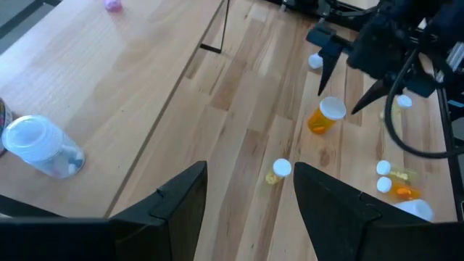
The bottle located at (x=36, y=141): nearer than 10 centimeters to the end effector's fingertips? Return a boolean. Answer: false
